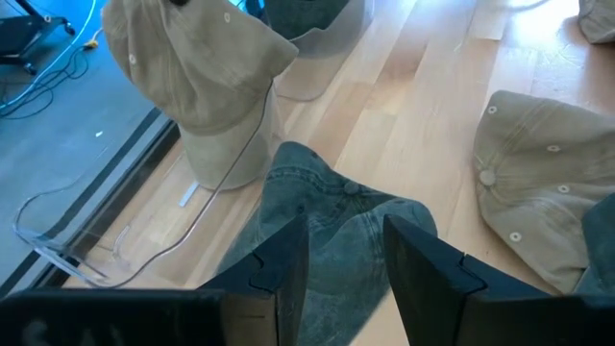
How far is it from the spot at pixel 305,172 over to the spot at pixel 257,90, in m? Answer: 0.09 m.
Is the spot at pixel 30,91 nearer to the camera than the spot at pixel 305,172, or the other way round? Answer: The spot at pixel 305,172.
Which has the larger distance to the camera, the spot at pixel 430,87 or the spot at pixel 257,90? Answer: The spot at pixel 430,87.
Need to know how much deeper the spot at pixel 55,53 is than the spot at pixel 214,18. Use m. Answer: 2.23 m.
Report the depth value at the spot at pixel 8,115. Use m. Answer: 2.14 m.
